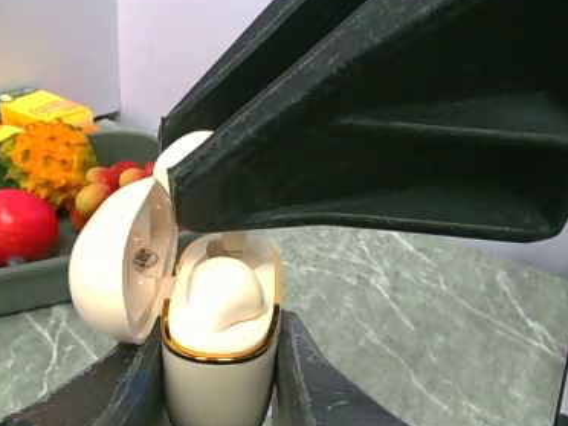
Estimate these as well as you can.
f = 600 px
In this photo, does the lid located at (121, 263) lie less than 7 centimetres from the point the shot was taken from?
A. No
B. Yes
A. No
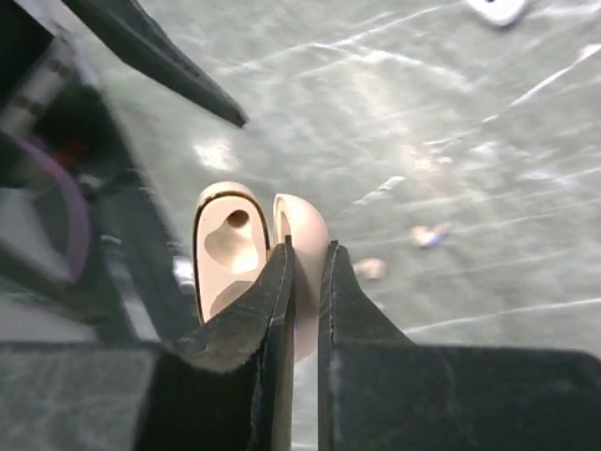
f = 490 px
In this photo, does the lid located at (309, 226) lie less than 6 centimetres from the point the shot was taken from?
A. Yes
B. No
B. No
